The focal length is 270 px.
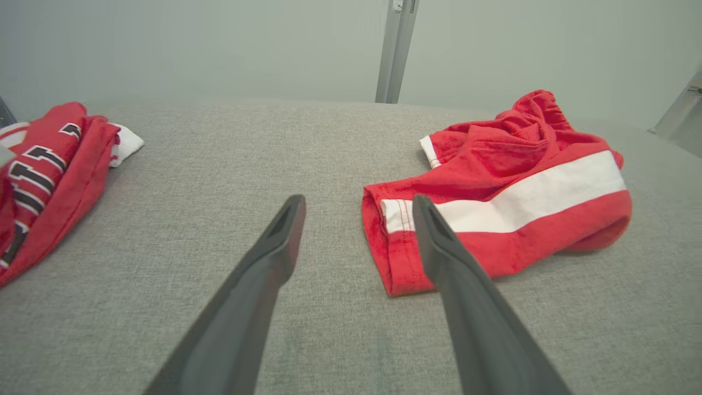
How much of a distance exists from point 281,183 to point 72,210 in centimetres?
14.5

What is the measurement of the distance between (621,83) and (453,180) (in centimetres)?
100.8

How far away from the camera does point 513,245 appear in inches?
7.30

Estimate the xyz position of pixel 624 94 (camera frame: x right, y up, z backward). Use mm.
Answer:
(876, 296, -820)

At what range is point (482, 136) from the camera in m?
0.24

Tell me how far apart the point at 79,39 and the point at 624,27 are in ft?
4.48

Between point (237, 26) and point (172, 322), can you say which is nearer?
point (172, 322)

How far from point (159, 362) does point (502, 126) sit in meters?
0.31

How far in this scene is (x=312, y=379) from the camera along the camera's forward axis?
0.438 ft

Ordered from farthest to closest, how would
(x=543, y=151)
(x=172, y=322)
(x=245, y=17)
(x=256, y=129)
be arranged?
(x=245, y=17) → (x=256, y=129) → (x=543, y=151) → (x=172, y=322)

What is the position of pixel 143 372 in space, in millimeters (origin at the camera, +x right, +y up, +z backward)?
(-104, -93, -126)

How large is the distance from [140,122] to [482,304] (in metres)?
0.38

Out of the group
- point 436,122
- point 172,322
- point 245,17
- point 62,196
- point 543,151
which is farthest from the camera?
point 245,17

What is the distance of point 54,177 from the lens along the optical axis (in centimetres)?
17.6

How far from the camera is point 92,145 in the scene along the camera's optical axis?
0.644 ft

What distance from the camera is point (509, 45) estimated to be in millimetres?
687

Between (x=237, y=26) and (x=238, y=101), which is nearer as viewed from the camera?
(x=238, y=101)

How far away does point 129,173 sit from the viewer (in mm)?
228

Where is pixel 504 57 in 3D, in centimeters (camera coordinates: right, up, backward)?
(40.8, 34.6, -70.7)

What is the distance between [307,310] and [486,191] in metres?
0.16

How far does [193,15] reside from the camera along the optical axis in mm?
562

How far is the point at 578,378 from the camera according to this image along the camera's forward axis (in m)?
0.14

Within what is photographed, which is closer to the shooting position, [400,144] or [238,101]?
[400,144]
